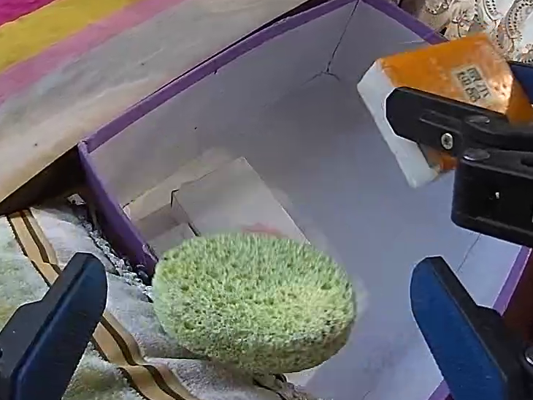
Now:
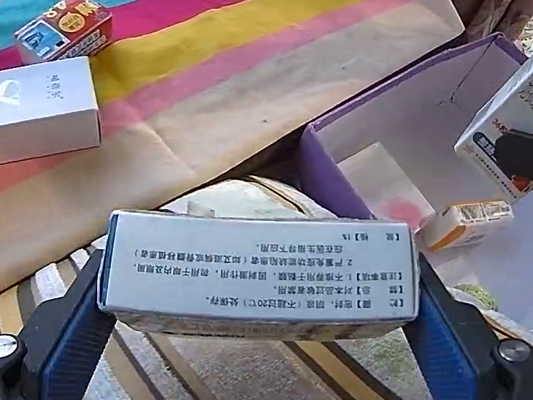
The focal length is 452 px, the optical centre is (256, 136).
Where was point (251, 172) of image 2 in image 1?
[33, 202]
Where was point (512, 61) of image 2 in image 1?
[385, 17]
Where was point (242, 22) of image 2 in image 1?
[36, 30]
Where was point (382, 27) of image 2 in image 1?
[206, 5]
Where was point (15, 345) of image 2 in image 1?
on the gripper
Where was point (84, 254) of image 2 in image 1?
out of view
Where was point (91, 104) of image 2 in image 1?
out of view
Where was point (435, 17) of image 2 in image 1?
out of view
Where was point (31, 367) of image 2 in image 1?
on the gripper
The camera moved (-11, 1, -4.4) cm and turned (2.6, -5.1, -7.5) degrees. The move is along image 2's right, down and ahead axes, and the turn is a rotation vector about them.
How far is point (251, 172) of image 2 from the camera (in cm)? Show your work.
In image 1: (33, 202)
Lens distortion: too large to triangulate
Depth ≈ 28.3 cm
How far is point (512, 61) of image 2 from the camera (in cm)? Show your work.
In image 1: (385, 17)
Lens distortion: too large to triangulate
Depth ≈ 42.8 cm
